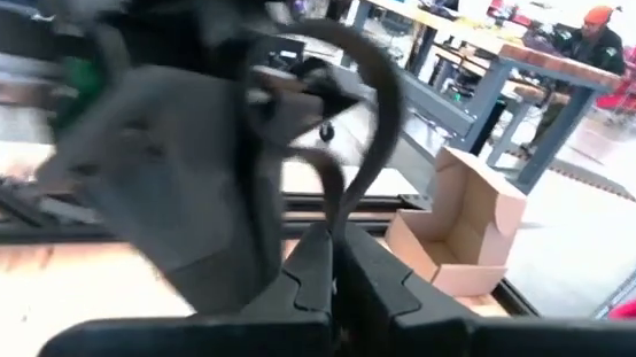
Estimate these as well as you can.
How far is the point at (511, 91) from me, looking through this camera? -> 108.3 in.
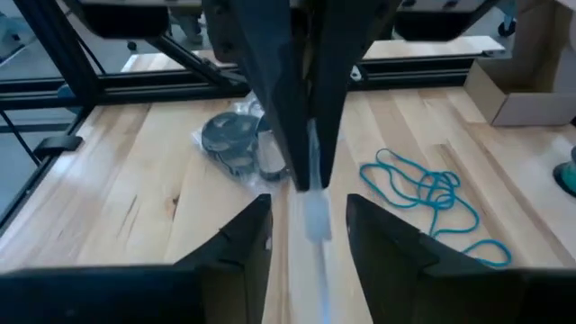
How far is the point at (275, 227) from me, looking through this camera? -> 12.2 in.
